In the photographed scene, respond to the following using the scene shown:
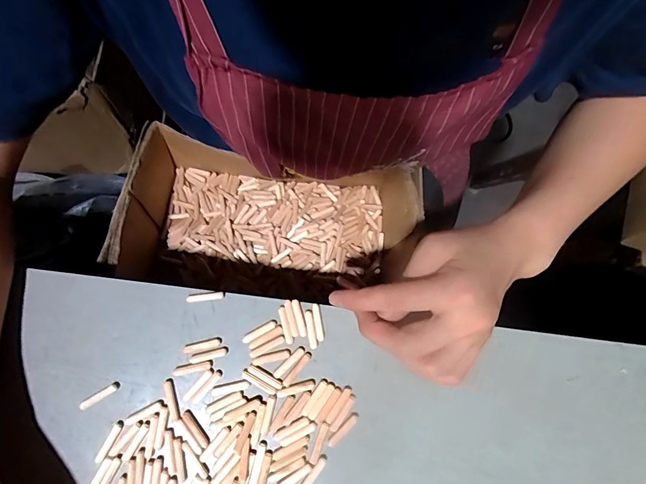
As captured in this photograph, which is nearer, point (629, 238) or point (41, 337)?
point (41, 337)

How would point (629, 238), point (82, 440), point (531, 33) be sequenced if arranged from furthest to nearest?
point (629, 238) > point (82, 440) > point (531, 33)

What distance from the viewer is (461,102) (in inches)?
10.88

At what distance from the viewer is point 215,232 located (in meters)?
0.459

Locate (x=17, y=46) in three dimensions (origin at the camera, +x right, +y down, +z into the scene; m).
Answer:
(-0.204, -0.130, 0.235)

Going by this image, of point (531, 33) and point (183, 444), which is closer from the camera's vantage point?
point (531, 33)

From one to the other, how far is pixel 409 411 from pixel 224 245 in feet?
0.878

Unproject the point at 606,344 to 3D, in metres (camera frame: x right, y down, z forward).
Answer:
(0.232, 0.085, 0.346)

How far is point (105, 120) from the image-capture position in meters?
0.590

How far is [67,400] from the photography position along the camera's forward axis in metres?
0.277

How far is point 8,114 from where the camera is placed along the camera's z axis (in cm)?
25.4

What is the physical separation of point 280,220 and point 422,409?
0.829ft

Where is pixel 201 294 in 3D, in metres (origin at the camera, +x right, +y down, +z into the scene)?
(-0.100, 0.043, 0.304)

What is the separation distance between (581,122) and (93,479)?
0.488 m

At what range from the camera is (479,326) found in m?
0.275

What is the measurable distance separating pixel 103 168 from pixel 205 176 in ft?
1.182

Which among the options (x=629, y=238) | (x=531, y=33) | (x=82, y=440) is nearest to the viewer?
(x=531, y=33)

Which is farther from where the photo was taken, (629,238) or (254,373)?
(629,238)

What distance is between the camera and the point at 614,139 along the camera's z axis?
0.338 meters

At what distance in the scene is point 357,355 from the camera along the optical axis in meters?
0.312

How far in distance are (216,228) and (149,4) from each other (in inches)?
10.61

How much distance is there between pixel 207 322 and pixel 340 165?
18.6 cm

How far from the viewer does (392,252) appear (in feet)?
1.421
